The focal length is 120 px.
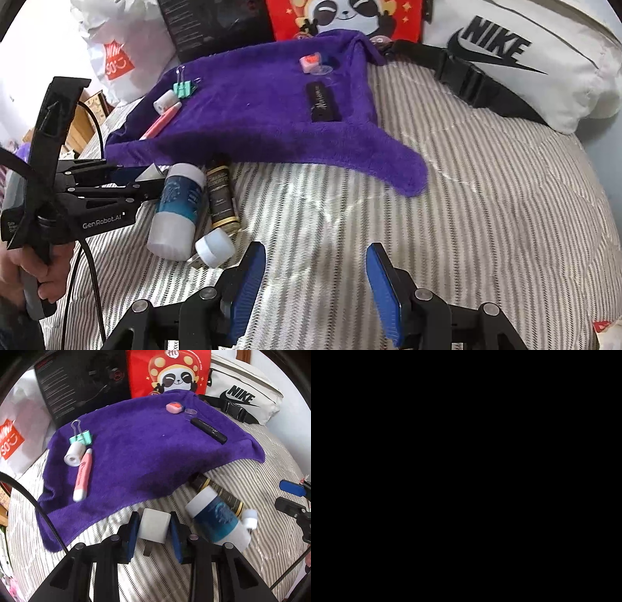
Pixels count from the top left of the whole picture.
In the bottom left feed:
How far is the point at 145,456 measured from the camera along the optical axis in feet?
0.539

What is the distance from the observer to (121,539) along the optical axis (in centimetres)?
7.6

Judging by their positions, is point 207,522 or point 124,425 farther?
point 124,425

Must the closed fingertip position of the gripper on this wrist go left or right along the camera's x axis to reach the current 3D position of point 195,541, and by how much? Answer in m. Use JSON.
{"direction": "right", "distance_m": 0.029}

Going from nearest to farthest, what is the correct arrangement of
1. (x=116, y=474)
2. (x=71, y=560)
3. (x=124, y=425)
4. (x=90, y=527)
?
(x=71, y=560)
(x=90, y=527)
(x=116, y=474)
(x=124, y=425)

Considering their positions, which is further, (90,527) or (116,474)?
(116,474)

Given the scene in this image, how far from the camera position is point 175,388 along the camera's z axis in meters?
0.231

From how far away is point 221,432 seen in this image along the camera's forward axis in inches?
7.62

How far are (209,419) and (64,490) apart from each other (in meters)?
0.297

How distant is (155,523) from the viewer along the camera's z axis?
0.100 m

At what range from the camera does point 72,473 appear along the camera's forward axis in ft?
0.512

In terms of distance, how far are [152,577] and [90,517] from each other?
0.092 metres

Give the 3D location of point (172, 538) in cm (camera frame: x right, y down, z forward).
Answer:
(1.6, 4.6, 9.4)

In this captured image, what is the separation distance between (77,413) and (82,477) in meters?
0.200

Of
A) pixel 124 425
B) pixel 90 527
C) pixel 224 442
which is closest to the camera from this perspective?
pixel 90 527

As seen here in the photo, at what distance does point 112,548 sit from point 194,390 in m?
0.396

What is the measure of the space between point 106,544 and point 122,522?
0.189ft

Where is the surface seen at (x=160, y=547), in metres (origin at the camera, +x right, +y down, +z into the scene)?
(0.007, 0.066, 0.111)

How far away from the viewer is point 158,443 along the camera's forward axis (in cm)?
17.6

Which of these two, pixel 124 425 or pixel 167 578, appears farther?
pixel 124 425

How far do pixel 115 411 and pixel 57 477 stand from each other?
0.573 feet

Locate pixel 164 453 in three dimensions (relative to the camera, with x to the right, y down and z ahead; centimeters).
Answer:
(1.6, -4.4, 16.6)

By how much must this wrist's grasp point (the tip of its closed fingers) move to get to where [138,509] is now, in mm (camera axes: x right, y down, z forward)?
(-17, -6, 2)

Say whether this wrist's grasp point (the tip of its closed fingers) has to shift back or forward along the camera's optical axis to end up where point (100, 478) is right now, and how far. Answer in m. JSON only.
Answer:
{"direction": "forward", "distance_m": 0.019}

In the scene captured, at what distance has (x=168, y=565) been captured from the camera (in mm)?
102

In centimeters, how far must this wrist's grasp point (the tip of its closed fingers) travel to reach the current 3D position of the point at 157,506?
1.1

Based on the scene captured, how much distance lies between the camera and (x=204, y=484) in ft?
0.439
